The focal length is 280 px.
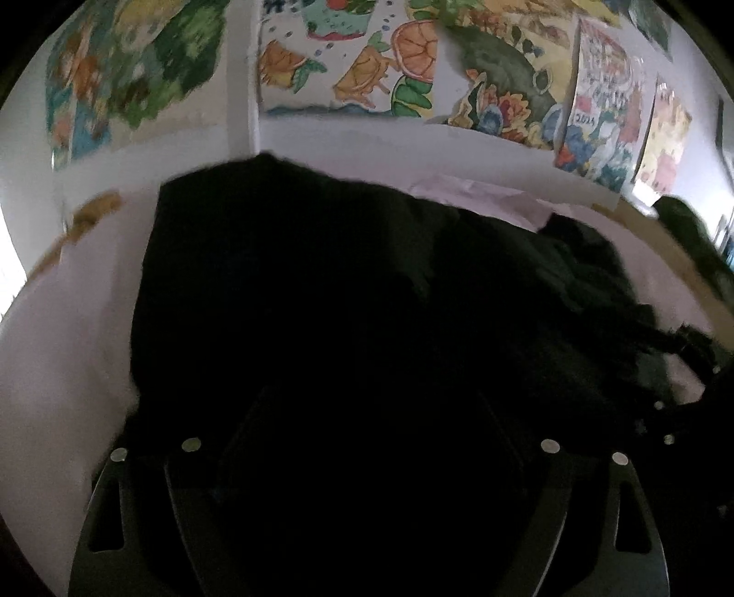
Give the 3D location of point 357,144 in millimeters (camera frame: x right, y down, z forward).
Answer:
(-17, -257, 386)

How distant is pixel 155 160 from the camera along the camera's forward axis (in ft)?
1.098

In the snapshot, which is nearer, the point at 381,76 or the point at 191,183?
the point at 191,183

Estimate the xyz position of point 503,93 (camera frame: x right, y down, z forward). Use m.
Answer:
(0.224, -0.360, 0.325)

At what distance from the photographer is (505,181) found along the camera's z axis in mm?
443

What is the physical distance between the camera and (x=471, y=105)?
346 millimetres

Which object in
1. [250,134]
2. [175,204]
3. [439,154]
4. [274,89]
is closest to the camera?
[175,204]

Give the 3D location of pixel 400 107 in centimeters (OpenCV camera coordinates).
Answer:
(4.8, -30.6, 34.4)

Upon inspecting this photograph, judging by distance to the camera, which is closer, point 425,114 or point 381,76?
point 381,76

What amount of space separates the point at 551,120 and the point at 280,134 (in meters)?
0.483

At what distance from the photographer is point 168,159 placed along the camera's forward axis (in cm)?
34.0

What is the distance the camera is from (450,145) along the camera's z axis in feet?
1.300

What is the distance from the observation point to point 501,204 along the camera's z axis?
1.201ft

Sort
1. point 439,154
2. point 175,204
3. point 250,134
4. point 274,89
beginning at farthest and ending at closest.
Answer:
point 439,154, point 250,134, point 274,89, point 175,204

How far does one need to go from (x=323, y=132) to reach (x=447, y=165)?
0.703ft

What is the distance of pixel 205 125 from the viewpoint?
0.319 meters

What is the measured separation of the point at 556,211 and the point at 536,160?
5.41 inches

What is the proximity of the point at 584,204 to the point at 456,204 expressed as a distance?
16.67 inches

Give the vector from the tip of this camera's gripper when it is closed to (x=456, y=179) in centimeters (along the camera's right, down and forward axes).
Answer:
(13.3, -23.2, 25.0)

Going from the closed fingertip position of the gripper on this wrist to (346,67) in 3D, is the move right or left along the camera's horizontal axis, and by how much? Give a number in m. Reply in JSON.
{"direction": "left", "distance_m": 0.032}

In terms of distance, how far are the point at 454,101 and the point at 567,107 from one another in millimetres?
245

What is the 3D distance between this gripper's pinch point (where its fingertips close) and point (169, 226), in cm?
17.2

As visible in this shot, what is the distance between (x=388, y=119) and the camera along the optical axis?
359mm

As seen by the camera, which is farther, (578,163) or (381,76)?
(578,163)

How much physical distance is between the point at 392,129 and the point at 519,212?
232 mm

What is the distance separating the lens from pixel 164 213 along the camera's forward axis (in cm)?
16.3
